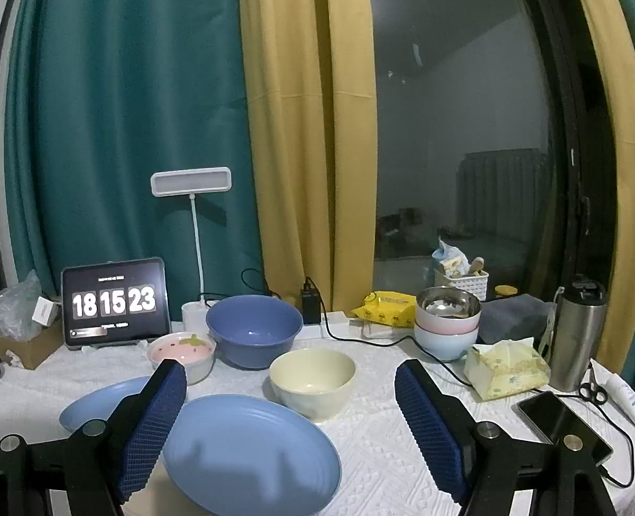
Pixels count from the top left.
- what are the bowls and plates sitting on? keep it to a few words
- A white cloth-covered table
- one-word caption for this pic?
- Tableware
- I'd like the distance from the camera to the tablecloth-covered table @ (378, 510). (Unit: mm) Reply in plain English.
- As far as I can tell, the tablecloth-covered table @ (378, 510) is 250mm from the camera.
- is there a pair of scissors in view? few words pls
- Yes, on the right
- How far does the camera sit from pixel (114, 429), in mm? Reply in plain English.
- The photo places pixel (114, 429) at a depth of 65mm.
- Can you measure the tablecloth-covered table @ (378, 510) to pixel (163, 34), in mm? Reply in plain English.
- The distance of the tablecloth-covered table @ (378, 510) from pixel (163, 34) is about 877mm.
